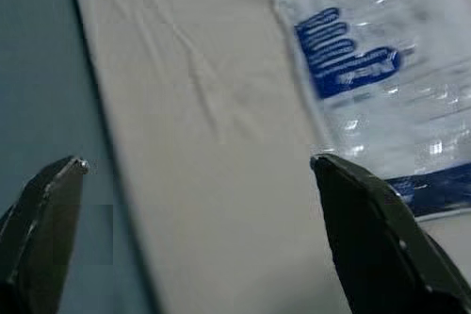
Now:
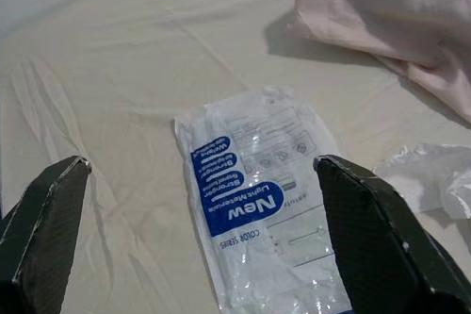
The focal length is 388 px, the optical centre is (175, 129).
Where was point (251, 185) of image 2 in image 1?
[365, 51]
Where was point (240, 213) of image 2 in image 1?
[353, 77]
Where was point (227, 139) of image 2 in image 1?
[337, 9]
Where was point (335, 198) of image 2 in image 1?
on the gripper
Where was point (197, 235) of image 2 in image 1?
[303, 100]
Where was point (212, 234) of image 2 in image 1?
[321, 97]
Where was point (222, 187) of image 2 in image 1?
[332, 54]
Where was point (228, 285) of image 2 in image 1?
[339, 141]
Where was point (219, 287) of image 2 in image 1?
[329, 144]
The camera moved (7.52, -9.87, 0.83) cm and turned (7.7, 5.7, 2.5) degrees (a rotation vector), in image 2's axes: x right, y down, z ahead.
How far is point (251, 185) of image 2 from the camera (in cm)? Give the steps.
Match in image 1: (365, 51)
Lens distortion: small
With the camera's turn undone = (365, 51) rotated by (-7.7, -5.7, -2.5) degrees = (314, 99)
Shift in y = 99 - 185 = -86 px
Pixels from centre = 99 - 129 = -30 px
Depth = (focal length × move down - pixels from centre × move ahead) / shift = (388 × (-9.87) - (-30) × 0.83) / (-86) = (-3829.56 - (-24.9)) / (-86) = -3804.66 / (-86) = 44.2 cm
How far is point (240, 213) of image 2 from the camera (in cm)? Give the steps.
Match in image 1: (353, 77)
Lens distortion: small
With the camera's turn undone = (353, 77) rotated by (-7.7, -5.7, -2.5) degrees = (305, 124)
Shift in y = 124 - 213 = -89 px
Pixels from centre = 124 - 129 = -5 px
Depth = (focal length × move down - pixels from centre × move ahead) / shift = (388 × (-9.87) - (-5) × 0.83) / (-89) = (-3829.56 - (-4.15)) / (-89) = -3825.41 / (-89) = 43.0 cm
